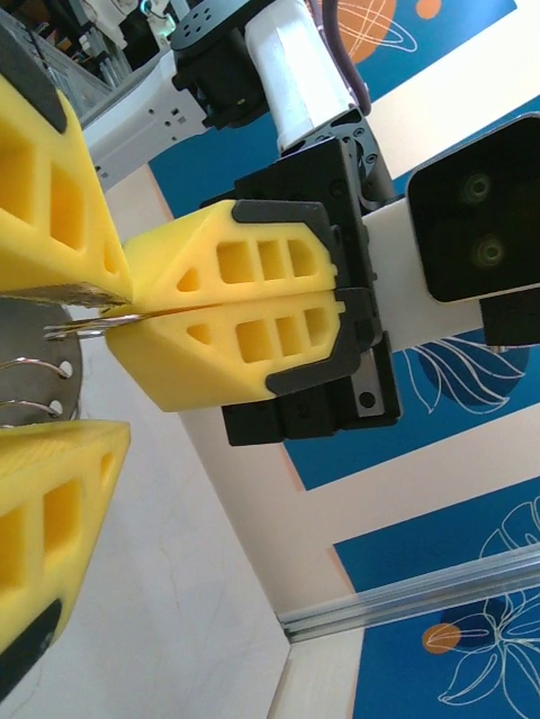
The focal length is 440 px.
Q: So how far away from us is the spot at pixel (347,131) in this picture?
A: 10.2 in.
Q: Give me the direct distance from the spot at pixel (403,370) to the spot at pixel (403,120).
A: 15.6 in.
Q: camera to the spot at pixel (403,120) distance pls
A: 26.9 in.
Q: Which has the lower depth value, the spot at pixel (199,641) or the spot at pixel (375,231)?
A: The spot at pixel (375,231).
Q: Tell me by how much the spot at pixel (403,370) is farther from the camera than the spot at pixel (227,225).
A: 24.5 in.
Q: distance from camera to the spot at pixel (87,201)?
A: 2.8 in.
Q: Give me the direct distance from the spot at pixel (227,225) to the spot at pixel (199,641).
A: 25.5 in.
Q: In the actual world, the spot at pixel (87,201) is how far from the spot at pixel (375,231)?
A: 4.3 in.
